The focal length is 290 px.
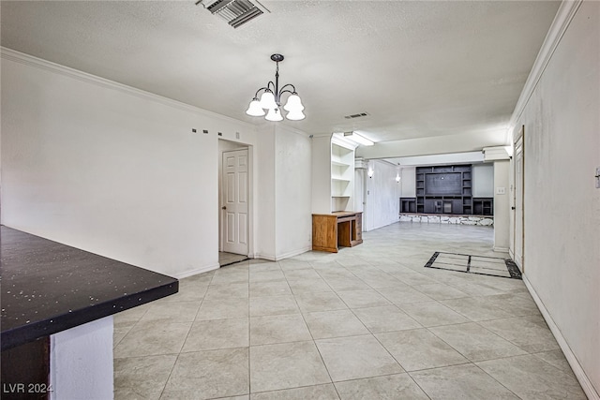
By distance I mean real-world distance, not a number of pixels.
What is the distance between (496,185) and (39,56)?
296 inches

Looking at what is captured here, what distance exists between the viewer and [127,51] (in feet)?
8.64

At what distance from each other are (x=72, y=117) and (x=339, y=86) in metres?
2.95

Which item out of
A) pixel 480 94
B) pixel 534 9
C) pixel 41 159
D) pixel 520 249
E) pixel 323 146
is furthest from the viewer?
pixel 323 146

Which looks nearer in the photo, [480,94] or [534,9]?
[534,9]

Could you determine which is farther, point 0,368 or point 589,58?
point 589,58

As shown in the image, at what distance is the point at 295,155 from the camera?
5766mm

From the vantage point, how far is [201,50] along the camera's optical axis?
2.61 m

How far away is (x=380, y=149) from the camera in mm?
7816

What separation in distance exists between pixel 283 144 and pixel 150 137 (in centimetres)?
235

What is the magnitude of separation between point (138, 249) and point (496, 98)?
5.15 meters

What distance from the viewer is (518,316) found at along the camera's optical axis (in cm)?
287

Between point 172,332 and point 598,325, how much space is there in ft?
9.79

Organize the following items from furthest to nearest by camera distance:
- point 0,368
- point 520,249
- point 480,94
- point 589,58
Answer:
point 520,249 > point 480,94 > point 589,58 > point 0,368

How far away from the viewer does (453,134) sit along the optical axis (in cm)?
646

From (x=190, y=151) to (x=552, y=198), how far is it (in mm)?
4228

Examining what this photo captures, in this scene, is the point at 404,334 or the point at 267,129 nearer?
the point at 404,334

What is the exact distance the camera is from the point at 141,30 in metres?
2.31

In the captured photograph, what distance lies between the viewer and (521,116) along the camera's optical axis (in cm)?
411

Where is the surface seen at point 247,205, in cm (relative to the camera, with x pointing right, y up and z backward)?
(-98, -11, -544)

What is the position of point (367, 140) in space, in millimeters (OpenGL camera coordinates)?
(1677, 1457, -7105)

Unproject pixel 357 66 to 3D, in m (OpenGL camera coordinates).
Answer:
(0.59, 1.37, -2.96)

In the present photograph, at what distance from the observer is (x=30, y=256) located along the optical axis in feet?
4.36
